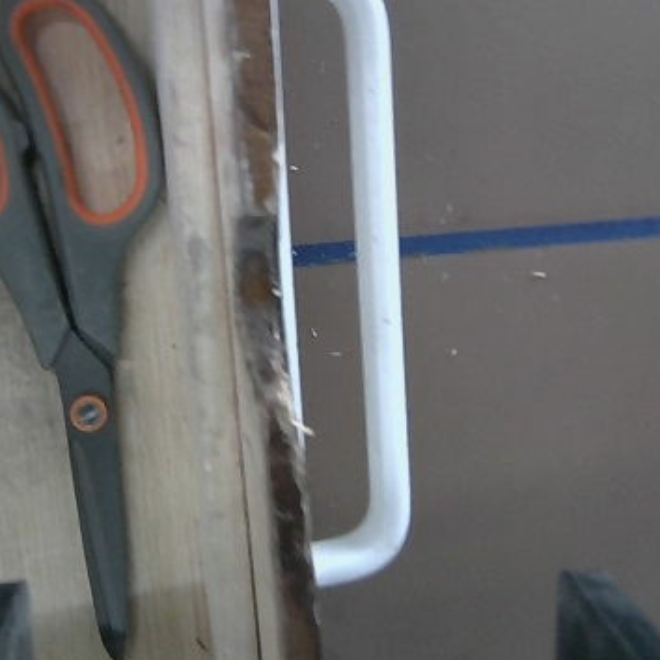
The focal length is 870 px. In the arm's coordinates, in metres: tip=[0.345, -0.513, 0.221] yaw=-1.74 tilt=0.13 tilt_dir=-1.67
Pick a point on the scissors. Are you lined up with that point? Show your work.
Scissors: pixel (56, 250)
Spot straight below the gripper: (252, 516)
Offset right in the picture ≈ -0.046 m
Offset up in the picture ≈ 0.061 m
Picture right, in the arm's axes = (cos(yaw), sin(yaw)) = (cos(-1.74), sin(-1.74)) = (-0.168, -0.986)
Picture up, in the arm's axes = (-sin(yaw), cos(yaw)) = (0.986, -0.168)
Move = offset right × picture right + offset up × picture up = -0.046 × (-0.168, -0.986) + 0.061 × (0.986, -0.168) = (0.068, 0.035) m
Target = tip + move = (0.345, -0.513) + (0.068, 0.035) = (0.413, -0.478) m
Distance to move = √(0.068² + 0.035²) = 0.076 m
Lined up (within 0.02 m)? 0.076 ≥ 0.02, so no
